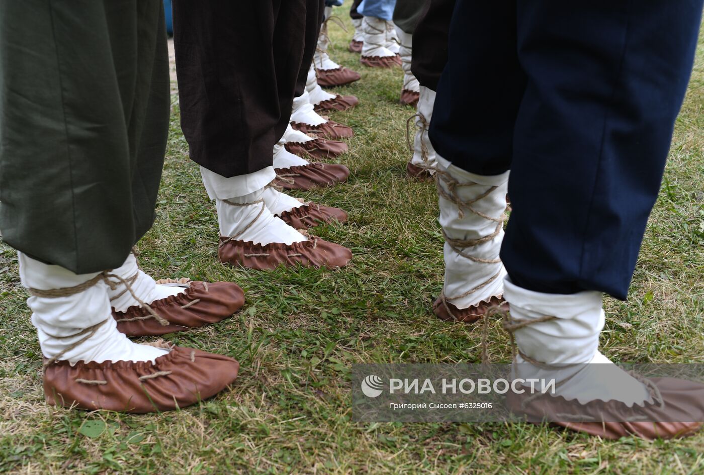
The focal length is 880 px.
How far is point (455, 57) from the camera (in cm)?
128.3
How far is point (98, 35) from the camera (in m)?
1.13
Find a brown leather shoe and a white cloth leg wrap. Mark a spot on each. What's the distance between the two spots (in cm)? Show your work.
Brown leather shoe: at (139, 382), depth ≈ 131.4 cm
White cloth leg wrap: at (469, 225), depth ≈ 141.9 cm
Offset in the image plane ≈ 56.1 cm
Depth offset = 141.9 − 131.4 = 10.5 cm
Straight-line distance = √(offset in the image plane² + depth offset²) = √(56.1² + 10.5²) = 57.1 cm
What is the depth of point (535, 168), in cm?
114.6
